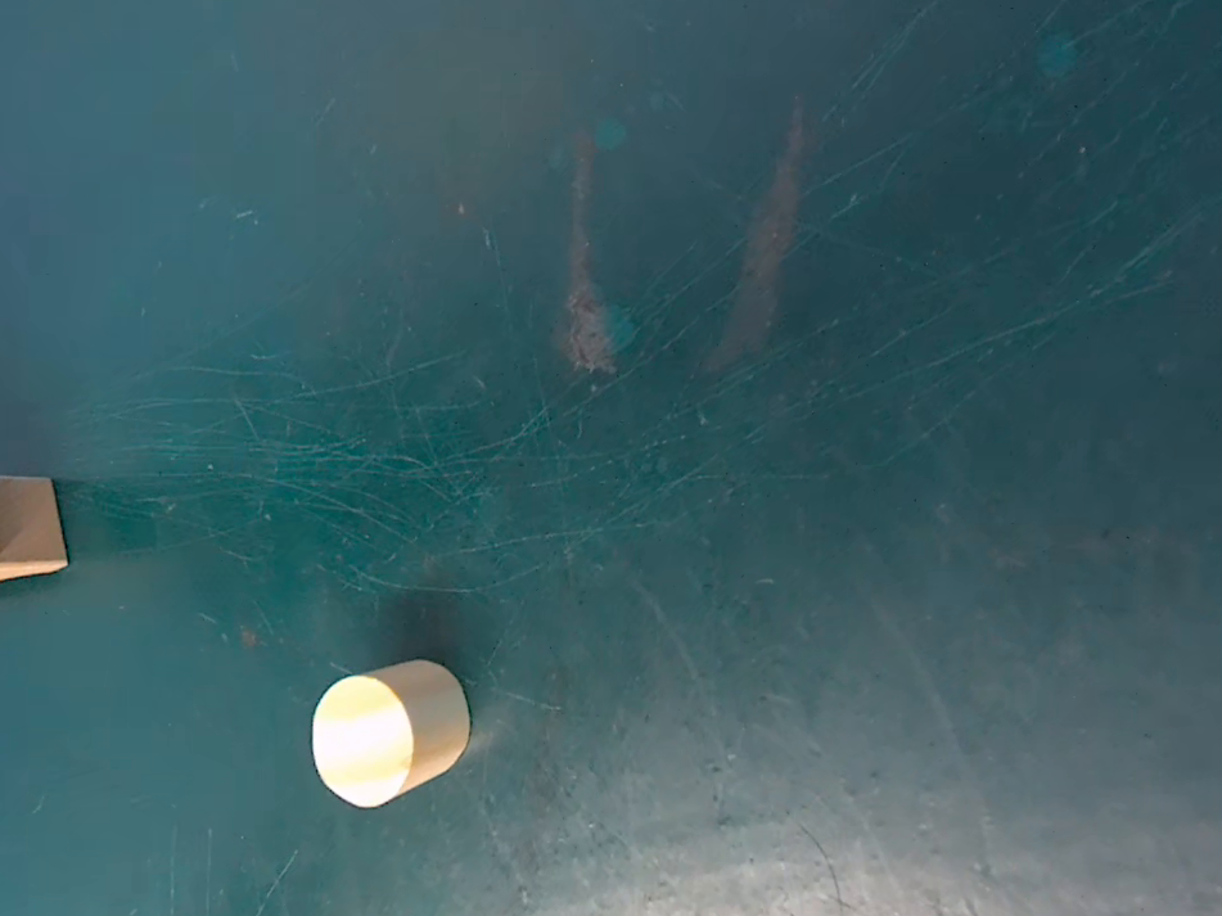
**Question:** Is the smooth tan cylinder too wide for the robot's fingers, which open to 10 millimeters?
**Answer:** Yes

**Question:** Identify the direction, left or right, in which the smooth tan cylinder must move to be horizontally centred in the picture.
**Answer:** Right

